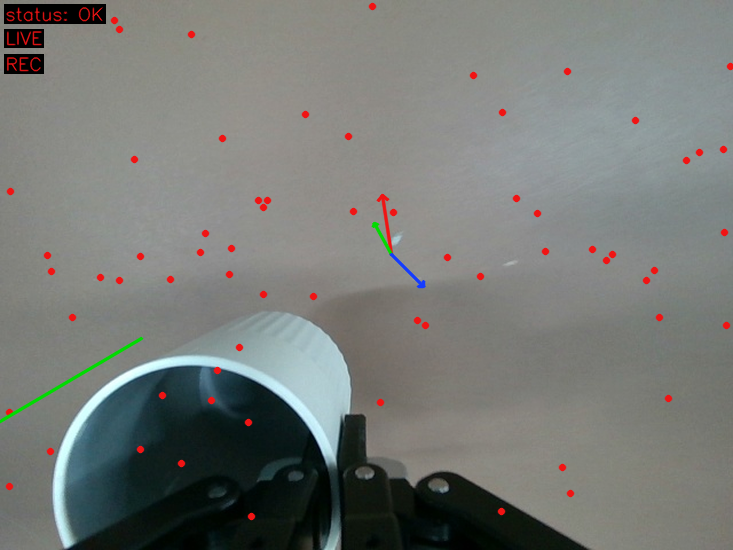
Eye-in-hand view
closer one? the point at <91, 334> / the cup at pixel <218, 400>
the cup at pixel <218, 400>
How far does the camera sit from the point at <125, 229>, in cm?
~27.9 cm
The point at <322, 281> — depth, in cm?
~27.4 cm
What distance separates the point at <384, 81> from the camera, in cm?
~25.7 cm
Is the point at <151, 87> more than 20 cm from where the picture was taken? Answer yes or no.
yes
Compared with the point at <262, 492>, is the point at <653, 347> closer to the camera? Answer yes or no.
no
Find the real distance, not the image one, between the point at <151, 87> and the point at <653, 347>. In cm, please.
~34.0 cm
